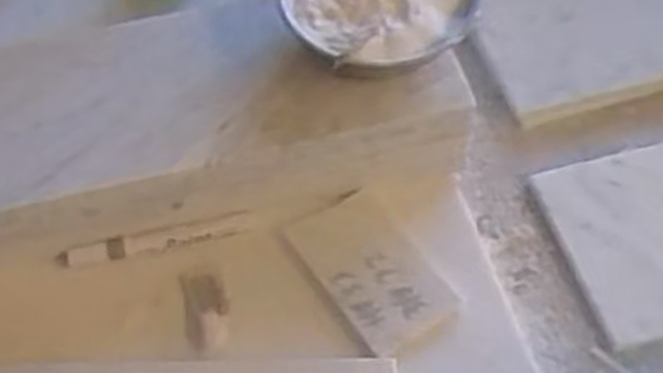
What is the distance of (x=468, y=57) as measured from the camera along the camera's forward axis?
0.757 meters

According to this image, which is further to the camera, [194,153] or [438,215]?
[438,215]

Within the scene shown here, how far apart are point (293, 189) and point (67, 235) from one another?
0.168 metres

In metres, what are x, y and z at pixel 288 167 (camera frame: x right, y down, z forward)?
(-0.031, -0.014, 0.649)

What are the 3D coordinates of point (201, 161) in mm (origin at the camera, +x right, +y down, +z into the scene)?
(-92, -18, 630)

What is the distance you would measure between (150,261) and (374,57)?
0.735 ft

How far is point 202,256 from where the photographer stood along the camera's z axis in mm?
667

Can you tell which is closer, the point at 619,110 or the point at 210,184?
the point at 210,184

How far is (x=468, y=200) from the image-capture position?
0.713 meters

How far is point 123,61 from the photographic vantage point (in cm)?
67.0

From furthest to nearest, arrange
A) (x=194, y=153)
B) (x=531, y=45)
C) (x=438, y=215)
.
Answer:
1. (x=531, y=45)
2. (x=438, y=215)
3. (x=194, y=153)

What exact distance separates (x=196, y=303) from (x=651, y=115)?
399 mm

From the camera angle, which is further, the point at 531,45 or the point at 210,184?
the point at 531,45

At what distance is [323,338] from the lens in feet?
2.078

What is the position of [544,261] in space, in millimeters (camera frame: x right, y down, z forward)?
(159, 56, 684)

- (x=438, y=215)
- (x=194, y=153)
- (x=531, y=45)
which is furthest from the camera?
(x=531, y=45)

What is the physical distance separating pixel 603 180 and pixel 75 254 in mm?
409

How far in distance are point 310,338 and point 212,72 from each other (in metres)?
0.208

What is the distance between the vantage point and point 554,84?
0.778m

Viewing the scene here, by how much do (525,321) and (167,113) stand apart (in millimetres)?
298

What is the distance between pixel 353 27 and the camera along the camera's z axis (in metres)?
0.633

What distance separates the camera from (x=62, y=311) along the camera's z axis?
2.192 feet

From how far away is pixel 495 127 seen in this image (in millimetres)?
751
